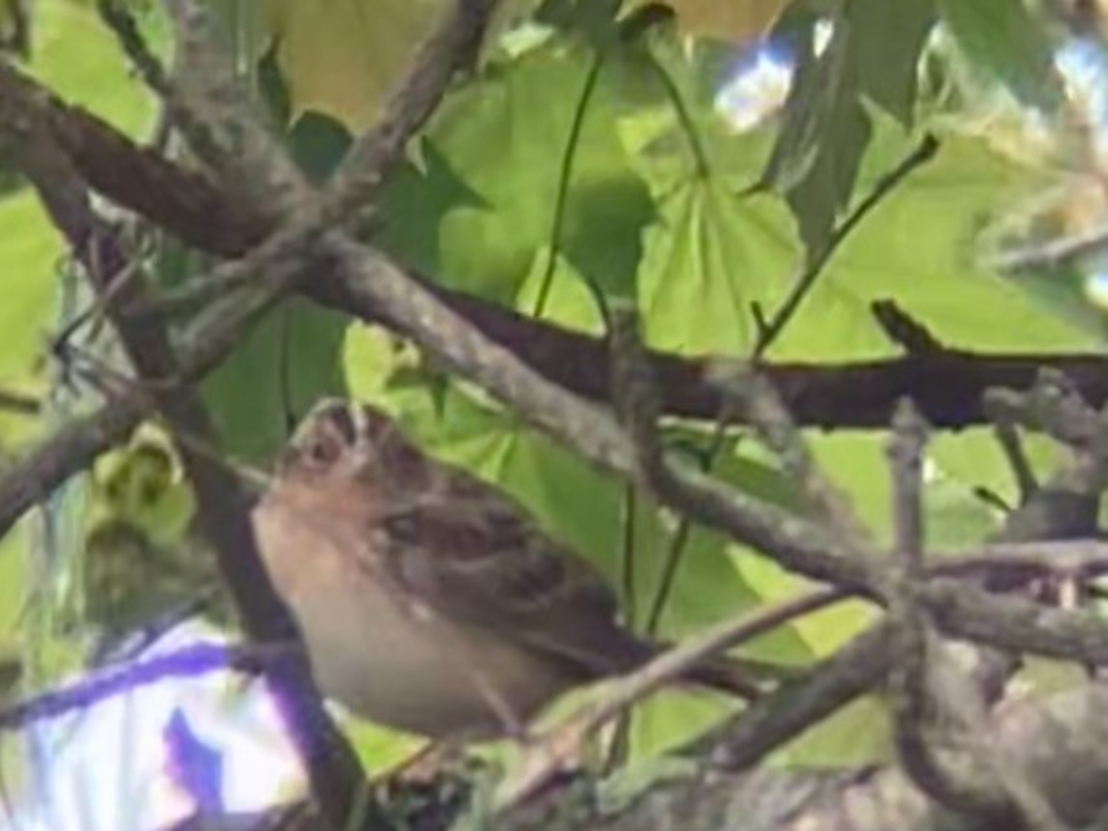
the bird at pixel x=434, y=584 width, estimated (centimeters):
6.6
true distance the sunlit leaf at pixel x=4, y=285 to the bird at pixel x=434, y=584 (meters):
0.255
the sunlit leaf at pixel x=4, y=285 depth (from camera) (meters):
1.373
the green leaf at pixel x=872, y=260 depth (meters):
1.404
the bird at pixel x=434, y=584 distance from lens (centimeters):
160.1
